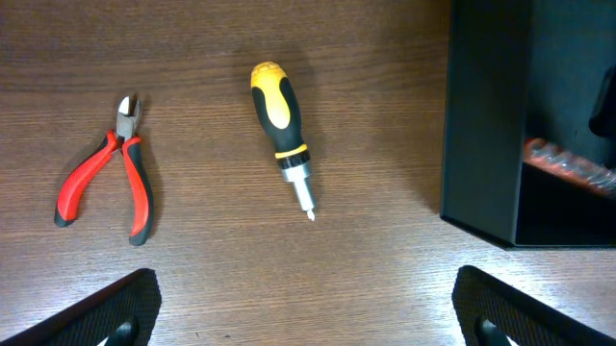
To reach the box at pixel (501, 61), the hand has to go right.
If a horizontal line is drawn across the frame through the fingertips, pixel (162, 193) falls above it.
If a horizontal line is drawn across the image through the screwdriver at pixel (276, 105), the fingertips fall below it.
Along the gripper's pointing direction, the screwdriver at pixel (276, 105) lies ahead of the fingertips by 0.140 metres.
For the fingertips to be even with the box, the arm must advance 0.126 metres.
